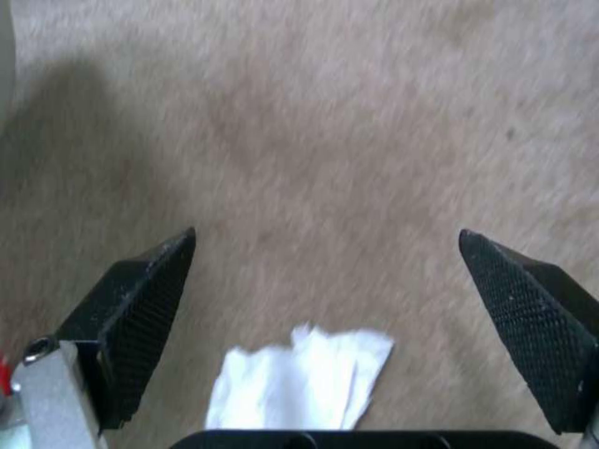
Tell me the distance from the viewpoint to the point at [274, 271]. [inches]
8.4
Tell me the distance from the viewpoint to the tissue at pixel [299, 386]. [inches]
7.4
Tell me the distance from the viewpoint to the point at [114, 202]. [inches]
9.6
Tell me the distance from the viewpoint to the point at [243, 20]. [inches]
10.2
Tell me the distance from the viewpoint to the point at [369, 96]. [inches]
9.1
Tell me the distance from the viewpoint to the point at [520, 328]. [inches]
3.5
